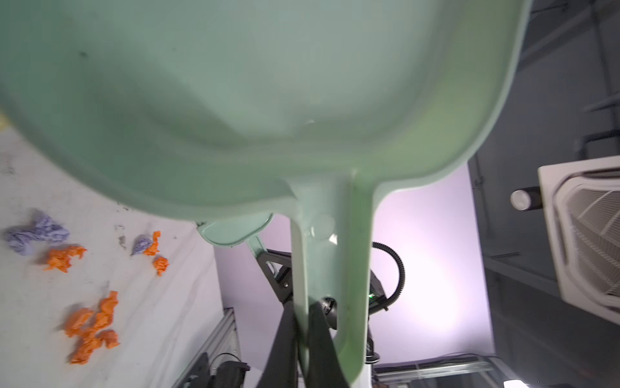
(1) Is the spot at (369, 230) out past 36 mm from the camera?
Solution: yes
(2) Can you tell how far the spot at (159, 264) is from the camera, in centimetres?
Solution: 49.1
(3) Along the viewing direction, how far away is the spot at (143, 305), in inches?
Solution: 17.4
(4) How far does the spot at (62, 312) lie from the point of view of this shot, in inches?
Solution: 12.1
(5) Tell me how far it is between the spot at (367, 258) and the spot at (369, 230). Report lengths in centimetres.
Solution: 1.1
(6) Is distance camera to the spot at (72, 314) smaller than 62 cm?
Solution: yes
